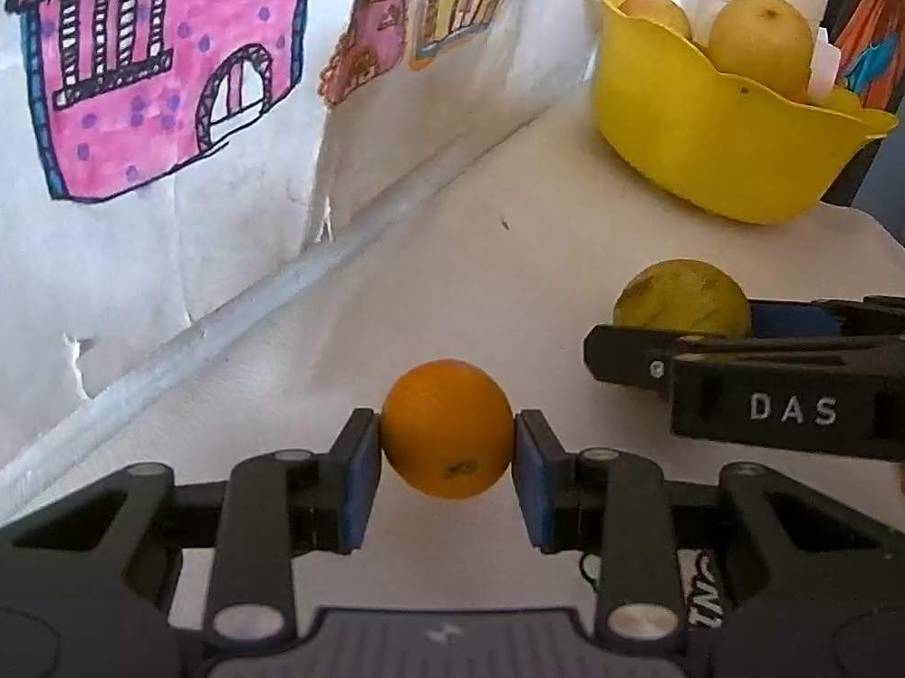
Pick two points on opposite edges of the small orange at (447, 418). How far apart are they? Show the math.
Physical span ~ 3.2 cm
Endpoints: (447, 359), (447, 500)
Apparent span = 500 - 359 = 141 px
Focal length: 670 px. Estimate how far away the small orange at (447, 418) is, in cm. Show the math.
Distance = focal length * physical span / apparent span = 670 * 3.2 / 141 = 15.2 cm
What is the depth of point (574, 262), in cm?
30.7
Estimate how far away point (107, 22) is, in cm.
10.4
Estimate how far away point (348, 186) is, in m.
0.212
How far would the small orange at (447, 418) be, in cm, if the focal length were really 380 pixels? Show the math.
Distance = focal length * physical span / apparent span = 380 * 3.2 / 141 = 8.6 cm
